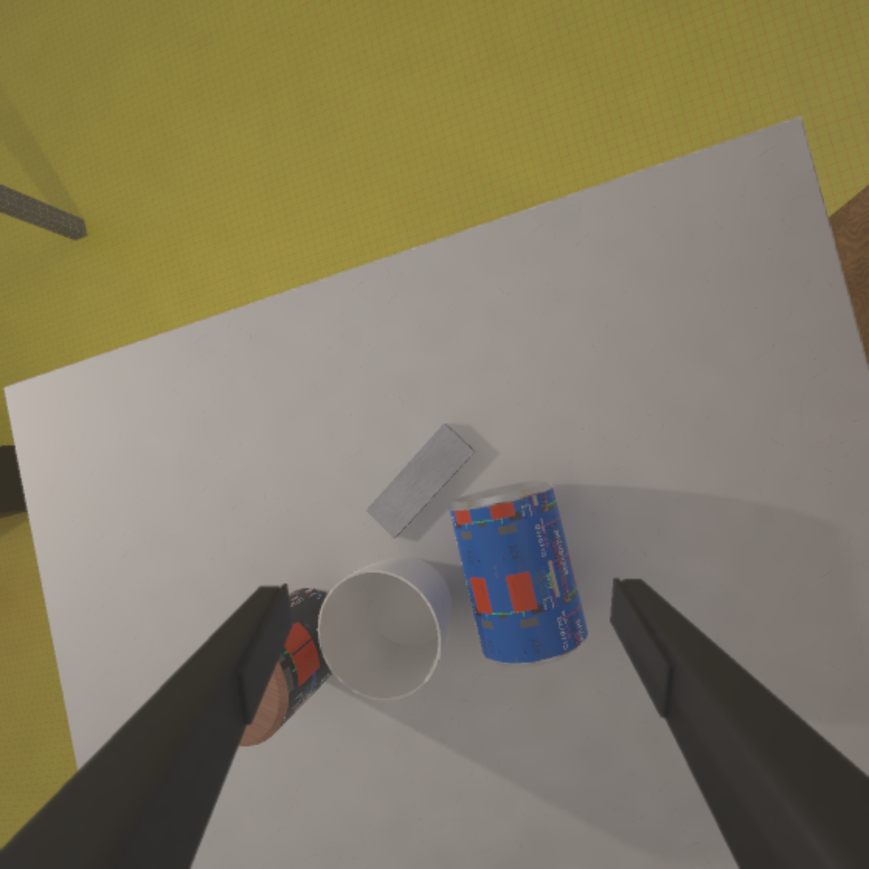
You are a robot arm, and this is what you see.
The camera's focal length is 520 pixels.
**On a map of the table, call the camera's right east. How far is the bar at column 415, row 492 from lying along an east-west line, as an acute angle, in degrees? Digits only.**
47

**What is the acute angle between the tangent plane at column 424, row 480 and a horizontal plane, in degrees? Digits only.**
0

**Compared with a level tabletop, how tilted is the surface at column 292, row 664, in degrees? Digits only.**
90

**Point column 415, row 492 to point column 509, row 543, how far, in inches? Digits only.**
4.2

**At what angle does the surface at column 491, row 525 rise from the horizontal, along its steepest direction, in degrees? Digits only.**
7

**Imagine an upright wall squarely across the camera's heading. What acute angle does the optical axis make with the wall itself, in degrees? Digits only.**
15

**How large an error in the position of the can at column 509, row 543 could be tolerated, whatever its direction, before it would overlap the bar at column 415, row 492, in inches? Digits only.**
0.9

